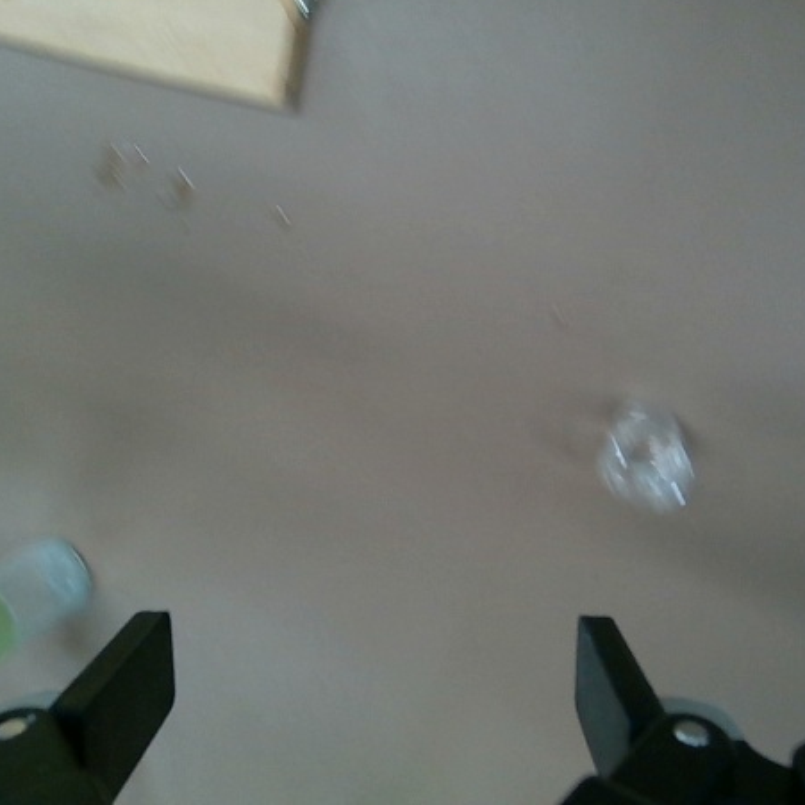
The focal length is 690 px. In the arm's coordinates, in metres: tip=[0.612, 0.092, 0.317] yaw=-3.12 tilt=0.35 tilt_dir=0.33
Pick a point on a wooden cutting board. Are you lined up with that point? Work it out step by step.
Wooden cutting board: pixel (213, 24)
Spot straight below the gripper: (563, 366)
Offset right in the picture ≈ -0.236 m
Offset up in the picture ≈ 0.228 m
Picture right, in the arm's axes = (cos(yaw), sin(yaw)) = (cos(-3.12), sin(-3.12)) = (-1.000, -0.022)
Picture up, in the arm's axes = (-sin(yaw), cos(yaw)) = (0.022, -1.000)
Move = offset right · picture right + offset up · picture up = -0.236 · (-1.000, -0.022) + 0.228 · (0.022, -1.000) = (0.241, -0.223) m
New position = tip + move = (0.612, 0.092) + (0.241, -0.223) = (0.853, -0.131) m
Distance to move = √(0.241² + (-0.223)²) = 0.328 m
Lined up (within 0.02 m)? 0.328 ≥ 0.02, so no
